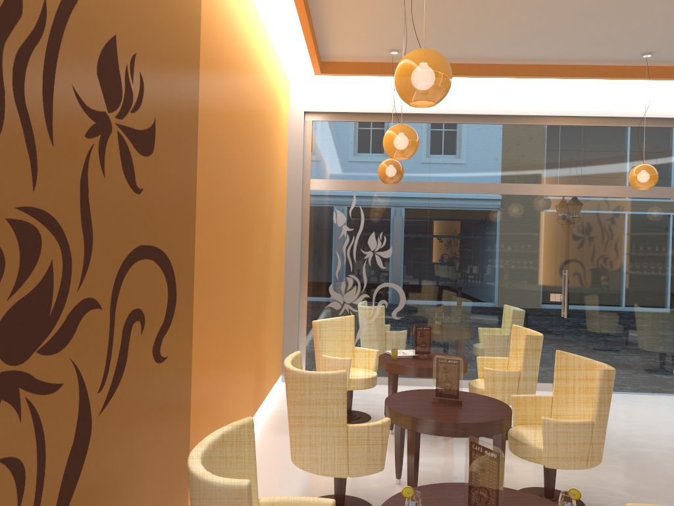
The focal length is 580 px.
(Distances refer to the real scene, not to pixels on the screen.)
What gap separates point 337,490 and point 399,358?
2097 mm

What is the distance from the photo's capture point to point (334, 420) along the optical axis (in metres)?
3.51

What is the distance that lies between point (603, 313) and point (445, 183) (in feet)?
8.51

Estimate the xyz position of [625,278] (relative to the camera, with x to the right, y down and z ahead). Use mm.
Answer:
(3671, 322, 7425)

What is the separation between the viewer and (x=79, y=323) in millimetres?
2112

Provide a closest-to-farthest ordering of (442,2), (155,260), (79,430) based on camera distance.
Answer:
(79,430) → (155,260) → (442,2)

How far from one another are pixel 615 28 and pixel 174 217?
194 inches

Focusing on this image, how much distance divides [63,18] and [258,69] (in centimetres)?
357

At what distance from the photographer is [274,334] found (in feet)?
22.5

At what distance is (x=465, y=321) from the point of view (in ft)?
24.7

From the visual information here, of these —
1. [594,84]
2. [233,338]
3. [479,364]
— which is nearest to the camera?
[233,338]

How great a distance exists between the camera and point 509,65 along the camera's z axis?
6956mm

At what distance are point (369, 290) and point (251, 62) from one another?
349 cm

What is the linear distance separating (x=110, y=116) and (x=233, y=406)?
2998mm

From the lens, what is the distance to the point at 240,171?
4.75 metres

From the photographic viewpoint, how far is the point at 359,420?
233 inches

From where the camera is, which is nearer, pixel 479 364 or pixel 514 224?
pixel 479 364

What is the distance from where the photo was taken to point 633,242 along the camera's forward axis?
24.3ft

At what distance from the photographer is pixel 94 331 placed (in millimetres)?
2229

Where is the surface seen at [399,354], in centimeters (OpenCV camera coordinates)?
(63, 101, 582)

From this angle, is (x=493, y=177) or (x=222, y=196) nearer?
(x=222, y=196)

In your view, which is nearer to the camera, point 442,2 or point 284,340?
point 442,2

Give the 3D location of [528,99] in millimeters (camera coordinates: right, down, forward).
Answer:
(2426, -1943, 7380)
